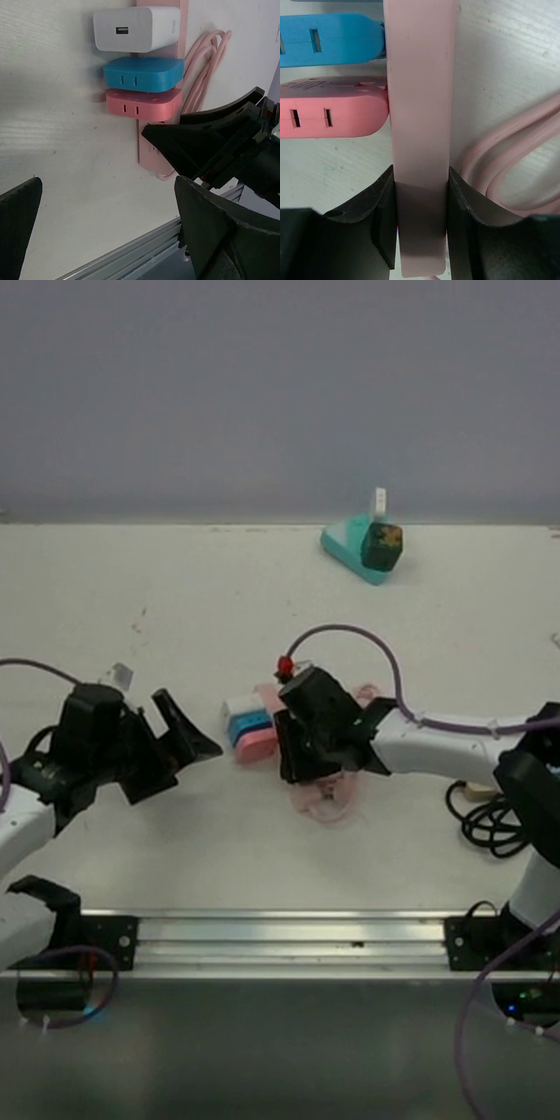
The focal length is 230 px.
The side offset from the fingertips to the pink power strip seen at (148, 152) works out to 4 cm to the right.
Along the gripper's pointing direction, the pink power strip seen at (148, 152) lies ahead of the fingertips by 10 cm.
